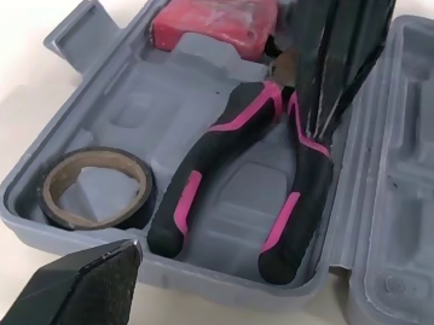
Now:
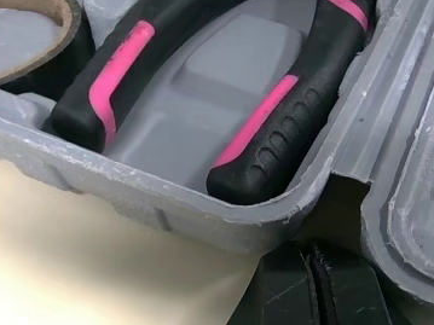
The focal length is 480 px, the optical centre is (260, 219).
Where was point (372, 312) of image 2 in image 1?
on the gripper
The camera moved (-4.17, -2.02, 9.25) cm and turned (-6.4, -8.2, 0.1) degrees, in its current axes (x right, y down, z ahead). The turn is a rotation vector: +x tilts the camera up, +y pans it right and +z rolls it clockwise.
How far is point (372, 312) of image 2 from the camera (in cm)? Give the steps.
In image 1: it moves with the camera, so can't triangulate
Depth by eye ≈ 6.5 cm
